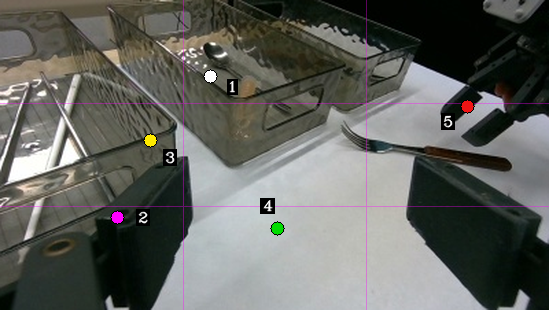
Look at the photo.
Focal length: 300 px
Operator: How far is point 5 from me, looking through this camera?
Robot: 13.2 inches
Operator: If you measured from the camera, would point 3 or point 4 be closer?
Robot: point 3
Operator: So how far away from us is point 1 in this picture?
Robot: 16.4 inches
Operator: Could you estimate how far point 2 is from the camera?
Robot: 2.5 inches
